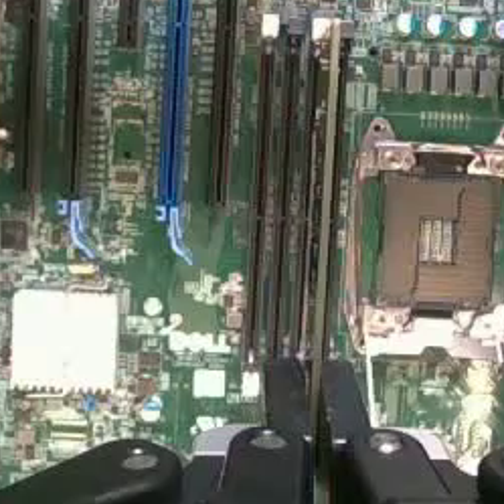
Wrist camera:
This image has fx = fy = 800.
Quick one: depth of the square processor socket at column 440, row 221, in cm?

34.2 cm.

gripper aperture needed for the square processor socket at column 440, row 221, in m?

0.048 m.

